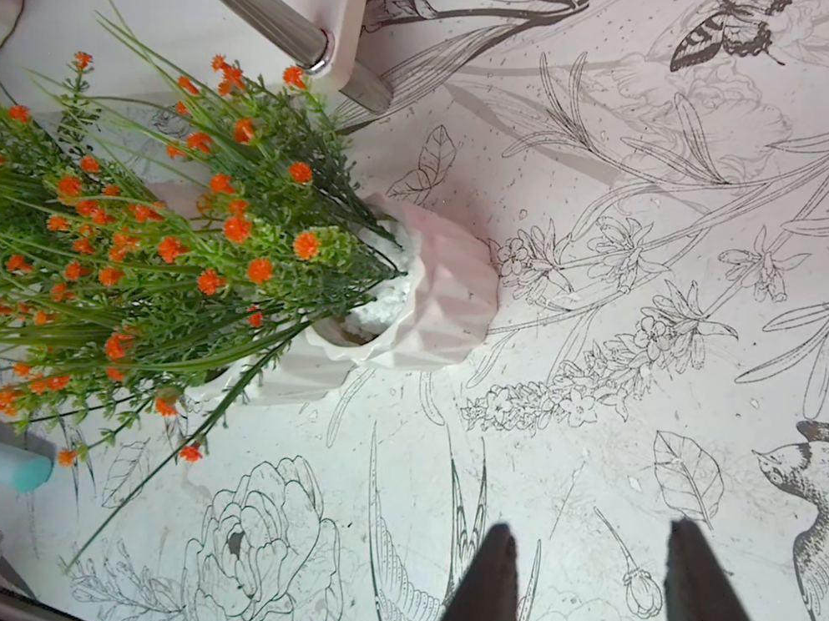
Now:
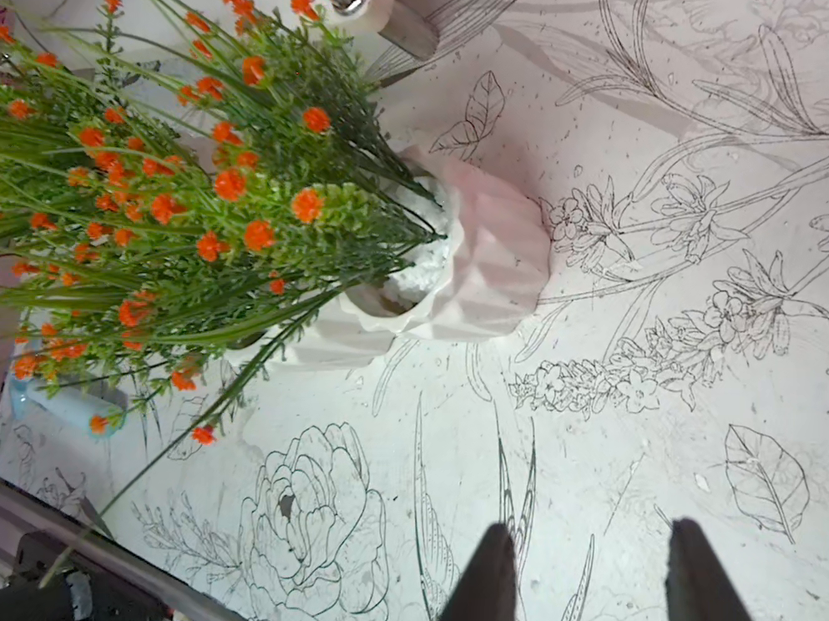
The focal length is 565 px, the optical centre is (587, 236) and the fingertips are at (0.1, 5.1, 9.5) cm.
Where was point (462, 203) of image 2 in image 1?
[423, 243]
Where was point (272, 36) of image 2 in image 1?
[257, 99]
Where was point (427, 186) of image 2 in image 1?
[389, 229]
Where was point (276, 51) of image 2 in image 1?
[262, 112]
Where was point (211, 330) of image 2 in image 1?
[192, 359]
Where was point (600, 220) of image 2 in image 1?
[543, 258]
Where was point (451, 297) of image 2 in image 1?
[412, 327]
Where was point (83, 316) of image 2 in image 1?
[57, 353]
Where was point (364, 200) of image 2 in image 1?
[348, 240]
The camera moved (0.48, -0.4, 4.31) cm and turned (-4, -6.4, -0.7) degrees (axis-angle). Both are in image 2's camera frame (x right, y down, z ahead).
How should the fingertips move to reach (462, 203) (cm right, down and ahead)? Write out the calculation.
Same point in image 1: (423, 243)
Lens distortion: small
Corrected for the turn = (423, 243) rotated by (4, 6.4, 0.7) degrees = (490, 202)
Parallax in x = 490 - 462 = 28 px
Pixels from centre = 490 - 587 = -97 px
Depth = (focal length · move right - pixels from centre · move ahead) / parallax = (565 · 0.48 - (-97) · 4.31) / 28 = (271.2 - (-418.07)) / 28 = 689.27 / 28 = 24.6 cm
Right of the camera = (x - centre x) · depth / focal length = (462 - 587) · 24.6 / 565 = -5.4 cm
Down from the camera = (y - centre y) · depth / focal length = (203 - 236) · 24.6 / 565 = -1.4 cm
From the fingertips = (right, down, depth) - fingertips = (-5.4, -1.4, 24.6) - (0.1, 5.1, 9.5) = (-5.5, -6.5, 15.1) cm
Would the fingertips close on that exact spot? no
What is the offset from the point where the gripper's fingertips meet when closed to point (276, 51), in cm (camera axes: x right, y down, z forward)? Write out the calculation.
Same point in image 1: (262, 112)
Lens distortion: small
Corrected for the turn = (262, 112) rotated by (4, 6.4, 0.7) degrees = (338, 75)
Parallax in x = 338 - 276 = 62 px
Pixels from centre = 338 - 587 = -249 px
Depth = (focal length · move right - pixels from centre · move ahead) / parallax = (565 · 0.48 - (-249) · 4.31) / 62 = (271.2 - (-1073.19)) / 62 = 1344.39 / 62 = 21.7 cm
Right of the camera ≈ -12.0 cm
Down from the camera ≈ -6.6 cm
From the fingertips = (right, down, depth) - fingertips = (-12.0, -6.6, 21.7) - (0.1, 5.1, 9.5) = (-12.1, -11.7, 12.2) cm
Would the fingertips close on that exact spot? no
